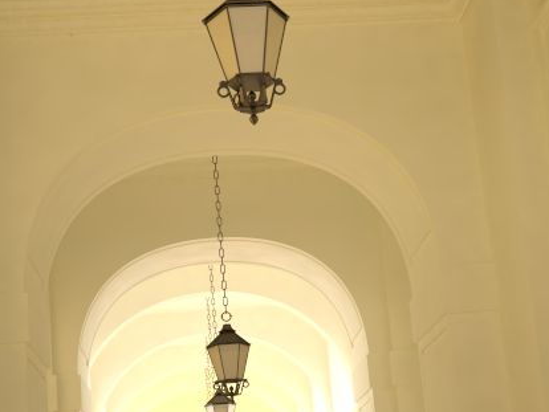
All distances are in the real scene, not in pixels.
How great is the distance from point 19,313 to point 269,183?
5.78 metres

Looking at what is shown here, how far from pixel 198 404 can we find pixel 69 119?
26703 millimetres

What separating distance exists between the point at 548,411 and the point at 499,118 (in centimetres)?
249

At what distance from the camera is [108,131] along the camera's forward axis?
10321 mm

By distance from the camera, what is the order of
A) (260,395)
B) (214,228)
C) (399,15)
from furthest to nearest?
1. (260,395)
2. (214,228)
3. (399,15)

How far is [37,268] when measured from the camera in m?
10.6

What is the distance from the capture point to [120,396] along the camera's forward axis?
26.8 meters

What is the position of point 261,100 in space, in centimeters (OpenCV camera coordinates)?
(-7, -59, 655)

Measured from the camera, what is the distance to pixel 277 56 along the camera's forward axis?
6723mm

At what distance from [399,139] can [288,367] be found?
686 inches

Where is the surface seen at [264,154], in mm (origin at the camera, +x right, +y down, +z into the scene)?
(-98, -515, 11761)

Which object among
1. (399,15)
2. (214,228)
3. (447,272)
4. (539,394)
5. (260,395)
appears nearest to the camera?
(539,394)

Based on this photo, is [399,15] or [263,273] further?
[263,273]

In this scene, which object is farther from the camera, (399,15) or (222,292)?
(222,292)

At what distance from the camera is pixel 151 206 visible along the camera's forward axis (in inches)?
583

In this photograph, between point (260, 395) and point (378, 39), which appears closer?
point (378, 39)

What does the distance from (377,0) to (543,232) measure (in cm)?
281

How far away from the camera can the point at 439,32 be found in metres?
10.8

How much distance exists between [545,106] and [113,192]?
689 cm

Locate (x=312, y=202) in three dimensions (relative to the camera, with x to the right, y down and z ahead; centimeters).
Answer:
(49, -4, 1496)

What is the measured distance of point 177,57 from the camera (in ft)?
34.6

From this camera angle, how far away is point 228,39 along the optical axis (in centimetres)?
661

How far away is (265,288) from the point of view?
1995 cm
